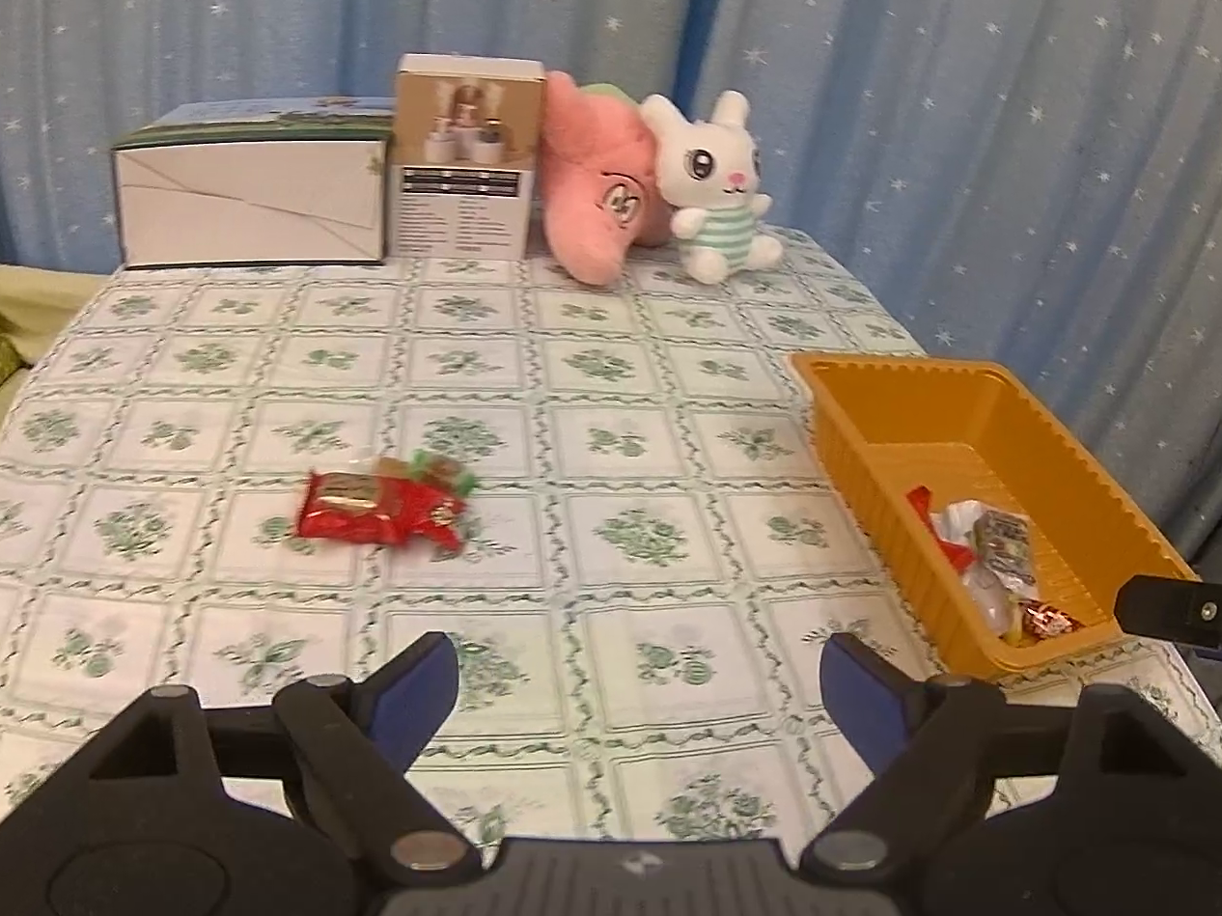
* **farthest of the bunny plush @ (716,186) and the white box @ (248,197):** bunny plush
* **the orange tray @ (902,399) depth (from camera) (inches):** 20.8
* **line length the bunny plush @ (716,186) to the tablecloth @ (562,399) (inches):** 11.4
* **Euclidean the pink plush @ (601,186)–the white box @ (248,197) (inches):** 13.2
